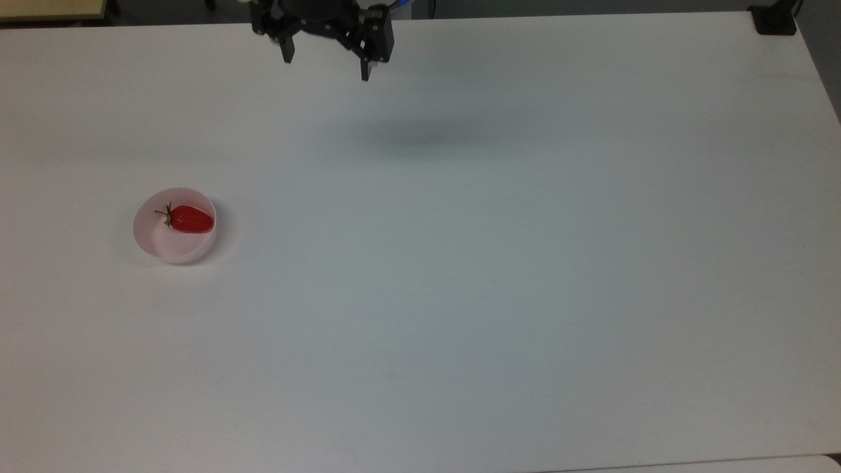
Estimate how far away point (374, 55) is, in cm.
63.5
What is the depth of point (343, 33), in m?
0.602
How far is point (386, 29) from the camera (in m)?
0.605
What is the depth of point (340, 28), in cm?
59.9
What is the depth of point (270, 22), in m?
0.635
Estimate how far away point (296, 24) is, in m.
0.599
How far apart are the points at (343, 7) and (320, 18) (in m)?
0.025
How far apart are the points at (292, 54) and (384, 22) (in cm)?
14.3
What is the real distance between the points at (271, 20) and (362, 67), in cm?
11.0
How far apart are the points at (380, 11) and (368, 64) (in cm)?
7.6
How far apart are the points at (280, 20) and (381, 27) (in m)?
0.130
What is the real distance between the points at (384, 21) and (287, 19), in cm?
11.0
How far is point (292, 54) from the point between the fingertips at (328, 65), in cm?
4.4
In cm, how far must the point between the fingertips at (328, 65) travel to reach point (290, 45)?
4.7
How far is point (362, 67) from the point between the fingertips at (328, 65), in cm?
5.2
